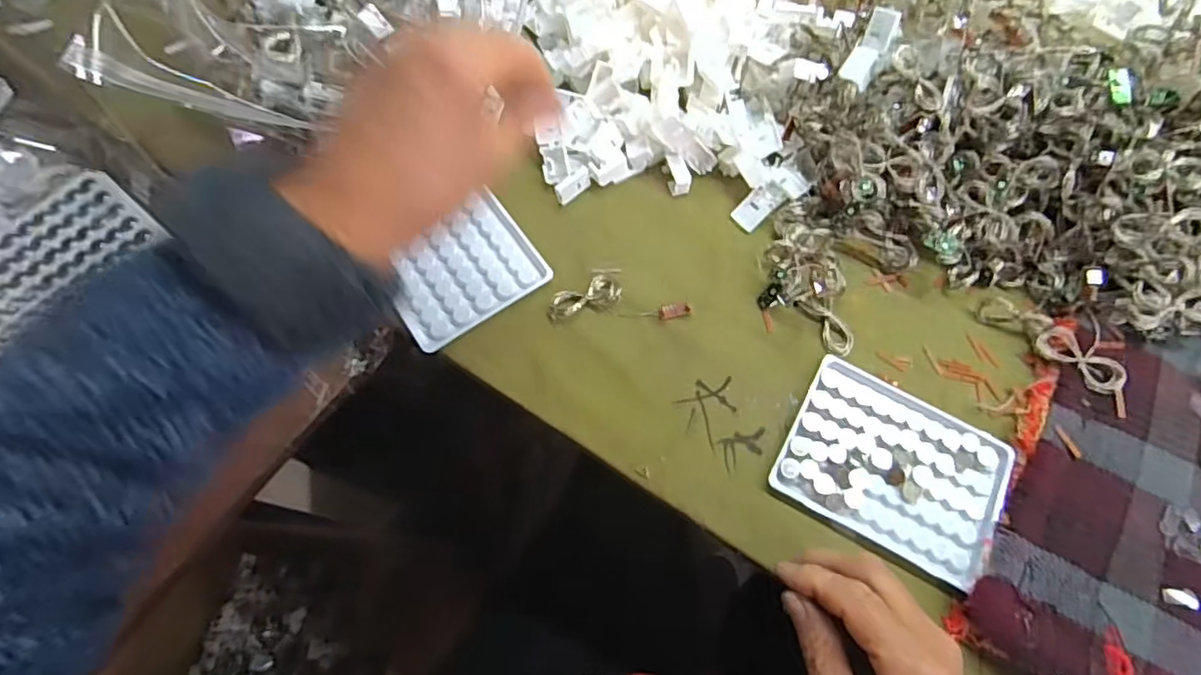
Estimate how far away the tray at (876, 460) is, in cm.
37.7
